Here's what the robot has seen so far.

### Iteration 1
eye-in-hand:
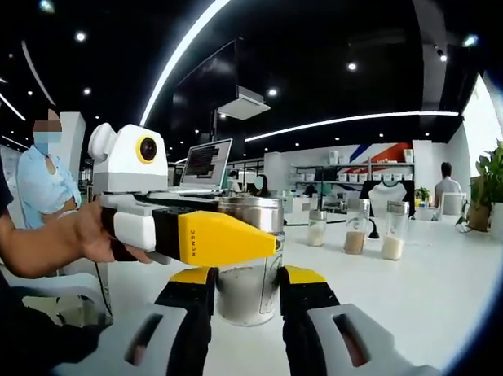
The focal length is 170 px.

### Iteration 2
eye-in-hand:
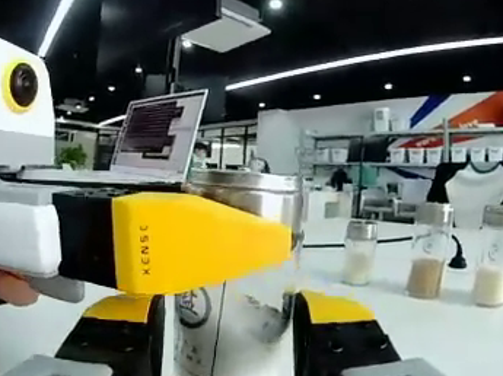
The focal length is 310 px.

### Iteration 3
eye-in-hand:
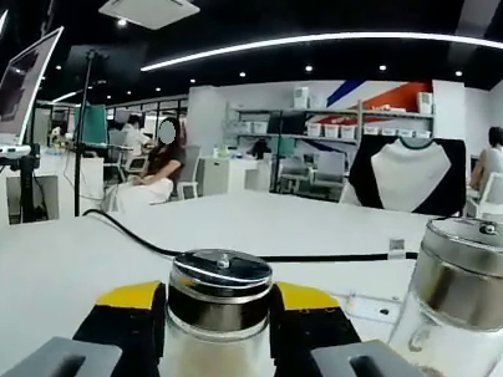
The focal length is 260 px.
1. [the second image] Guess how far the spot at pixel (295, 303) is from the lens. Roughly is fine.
approx. 11 centimeters
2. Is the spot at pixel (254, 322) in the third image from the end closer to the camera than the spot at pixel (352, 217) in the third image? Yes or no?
yes
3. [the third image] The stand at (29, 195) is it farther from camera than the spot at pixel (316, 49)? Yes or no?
no
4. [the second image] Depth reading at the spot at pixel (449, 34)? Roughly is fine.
approx. 314 centimeters
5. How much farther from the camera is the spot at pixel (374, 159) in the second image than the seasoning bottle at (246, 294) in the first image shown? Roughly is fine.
358 centimeters
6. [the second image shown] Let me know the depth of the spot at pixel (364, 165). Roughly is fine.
approx. 375 centimeters
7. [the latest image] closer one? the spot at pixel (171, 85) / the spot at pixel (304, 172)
the spot at pixel (304, 172)
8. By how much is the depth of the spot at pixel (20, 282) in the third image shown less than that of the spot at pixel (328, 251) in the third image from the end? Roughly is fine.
17 centimeters
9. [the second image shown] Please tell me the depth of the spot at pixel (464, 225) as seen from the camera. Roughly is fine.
approx. 96 centimeters
